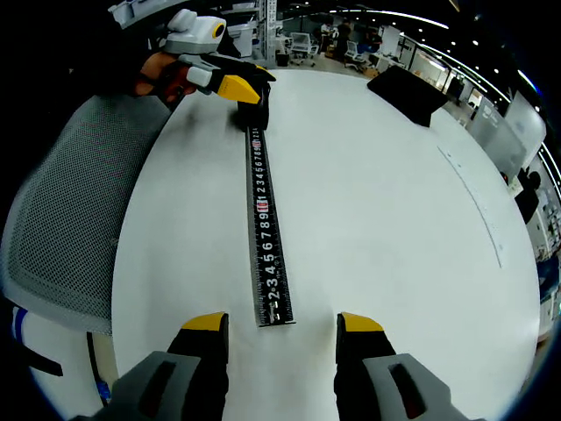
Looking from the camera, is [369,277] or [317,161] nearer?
[369,277]

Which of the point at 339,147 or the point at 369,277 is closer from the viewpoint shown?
the point at 369,277

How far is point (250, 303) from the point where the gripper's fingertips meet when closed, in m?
0.030

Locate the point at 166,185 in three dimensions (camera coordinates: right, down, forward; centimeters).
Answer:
(-14.5, -4.6, 19.7)

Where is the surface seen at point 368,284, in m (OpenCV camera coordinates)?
(0.073, 0.053, 0.140)

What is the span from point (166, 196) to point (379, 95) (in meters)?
0.577

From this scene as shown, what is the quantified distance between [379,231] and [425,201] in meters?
0.098

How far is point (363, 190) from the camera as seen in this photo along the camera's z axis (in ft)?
0.636

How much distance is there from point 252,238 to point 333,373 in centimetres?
13.2

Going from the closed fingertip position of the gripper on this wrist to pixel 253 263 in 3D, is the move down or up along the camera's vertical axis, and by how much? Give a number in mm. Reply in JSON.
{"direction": "up", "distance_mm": 28}

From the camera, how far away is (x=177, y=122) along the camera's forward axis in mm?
283

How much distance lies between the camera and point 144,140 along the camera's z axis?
0.250 metres

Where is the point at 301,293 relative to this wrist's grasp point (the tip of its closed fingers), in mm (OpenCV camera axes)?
(11, -5, 14)

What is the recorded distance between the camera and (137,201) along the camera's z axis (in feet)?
0.609

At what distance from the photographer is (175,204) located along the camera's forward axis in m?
0.183

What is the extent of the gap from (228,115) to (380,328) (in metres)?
0.352

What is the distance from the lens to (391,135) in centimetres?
26.1

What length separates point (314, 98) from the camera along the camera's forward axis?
323 mm

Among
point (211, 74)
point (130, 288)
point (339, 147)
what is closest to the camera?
point (130, 288)

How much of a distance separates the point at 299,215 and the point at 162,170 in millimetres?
197

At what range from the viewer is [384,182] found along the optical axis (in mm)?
201

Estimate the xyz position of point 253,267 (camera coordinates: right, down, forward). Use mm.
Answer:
(-23, 37, 145)

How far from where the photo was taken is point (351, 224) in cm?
17.3

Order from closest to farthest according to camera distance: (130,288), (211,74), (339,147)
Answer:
(130,288), (211,74), (339,147)

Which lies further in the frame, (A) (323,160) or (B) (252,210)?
(A) (323,160)

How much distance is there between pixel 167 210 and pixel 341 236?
0.185m

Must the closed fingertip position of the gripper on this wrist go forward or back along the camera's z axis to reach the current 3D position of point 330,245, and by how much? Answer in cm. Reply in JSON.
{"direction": "forward", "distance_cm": 3.6}
